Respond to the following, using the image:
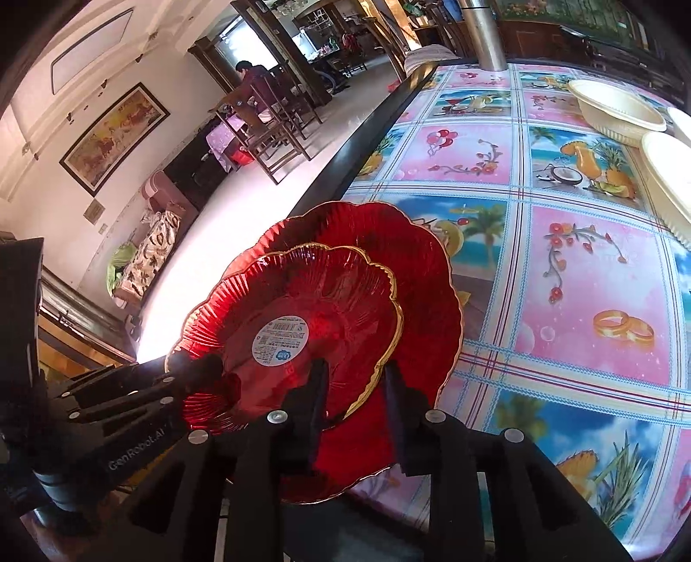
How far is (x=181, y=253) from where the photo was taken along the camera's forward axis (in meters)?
2.729

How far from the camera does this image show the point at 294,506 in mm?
134

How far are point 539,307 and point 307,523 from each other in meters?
0.202

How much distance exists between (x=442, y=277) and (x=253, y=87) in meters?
2.405

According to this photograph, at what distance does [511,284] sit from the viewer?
0.502 feet

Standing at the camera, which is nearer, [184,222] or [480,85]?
[480,85]

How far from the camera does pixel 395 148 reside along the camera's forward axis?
29.6cm

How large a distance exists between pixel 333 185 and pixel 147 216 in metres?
4.241

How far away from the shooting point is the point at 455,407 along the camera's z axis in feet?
0.434

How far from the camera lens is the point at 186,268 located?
238.1cm

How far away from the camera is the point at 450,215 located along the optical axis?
20.5 cm

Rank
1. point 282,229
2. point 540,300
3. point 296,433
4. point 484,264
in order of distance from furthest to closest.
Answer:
point 282,229, point 484,264, point 540,300, point 296,433

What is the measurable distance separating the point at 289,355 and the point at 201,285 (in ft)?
7.329

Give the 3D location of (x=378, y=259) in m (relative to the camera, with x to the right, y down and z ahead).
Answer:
(0.016, -0.024, 0.168)

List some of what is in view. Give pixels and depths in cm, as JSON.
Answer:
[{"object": "larger plate", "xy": [388, 241], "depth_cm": 16.7}, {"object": "small plate", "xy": [302, 311], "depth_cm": 18.1}, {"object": "table", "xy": [561, 302], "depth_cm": 13.0}]

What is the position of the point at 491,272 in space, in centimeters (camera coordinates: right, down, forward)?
(9.5, -1.8, 16.4)

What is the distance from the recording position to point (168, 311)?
2.154 metres

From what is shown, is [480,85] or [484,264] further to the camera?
[480,85]
